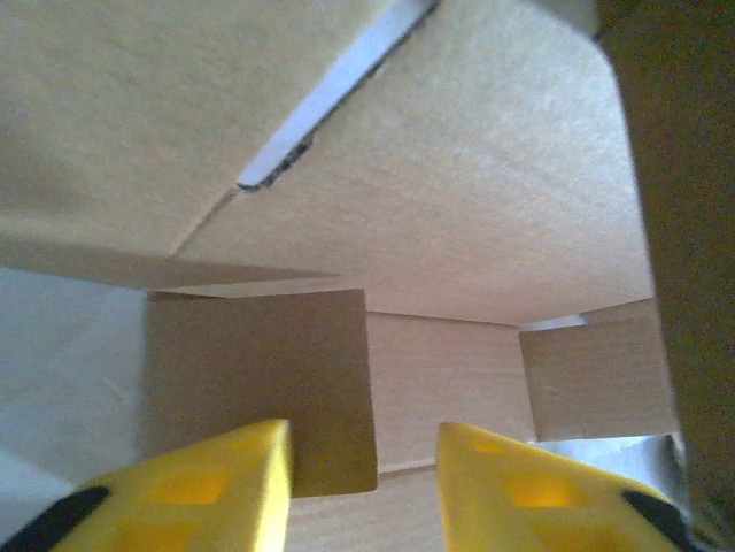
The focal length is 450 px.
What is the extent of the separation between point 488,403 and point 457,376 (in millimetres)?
20

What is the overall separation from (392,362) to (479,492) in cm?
7.9

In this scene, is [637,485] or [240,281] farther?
[240,281]

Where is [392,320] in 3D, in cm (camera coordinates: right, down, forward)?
(1.1, 1.3, 14.8)

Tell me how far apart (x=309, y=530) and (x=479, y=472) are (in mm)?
67

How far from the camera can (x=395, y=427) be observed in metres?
0.138

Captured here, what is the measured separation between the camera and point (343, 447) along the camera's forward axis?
0.096m

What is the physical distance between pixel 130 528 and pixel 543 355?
0.173m

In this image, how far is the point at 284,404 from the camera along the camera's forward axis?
0.334 feet

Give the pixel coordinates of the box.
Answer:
(459, 207)

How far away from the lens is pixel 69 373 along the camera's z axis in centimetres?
9.4

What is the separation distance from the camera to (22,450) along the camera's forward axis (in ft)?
0.283

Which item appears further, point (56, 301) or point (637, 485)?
point (56, 301)

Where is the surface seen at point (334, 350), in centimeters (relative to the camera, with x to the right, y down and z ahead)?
(-0.6, 1.6, 10.2)

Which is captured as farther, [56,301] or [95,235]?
[56,301]

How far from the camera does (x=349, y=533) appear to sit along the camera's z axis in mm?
124

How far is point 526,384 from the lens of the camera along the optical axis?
7.45 inches

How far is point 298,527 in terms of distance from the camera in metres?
0.115
